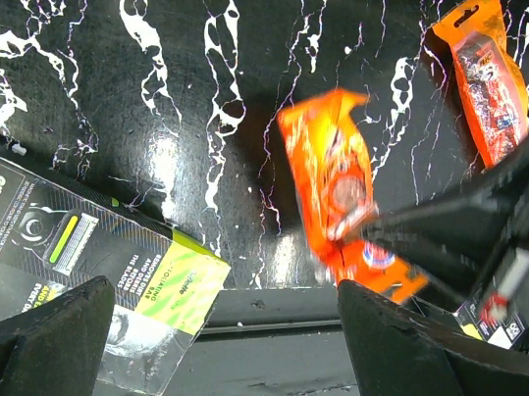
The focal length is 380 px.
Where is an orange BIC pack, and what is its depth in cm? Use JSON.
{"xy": [492, 89], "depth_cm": 32.8}
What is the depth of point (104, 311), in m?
0.137
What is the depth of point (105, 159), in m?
0.249
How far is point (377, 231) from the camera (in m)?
0.252
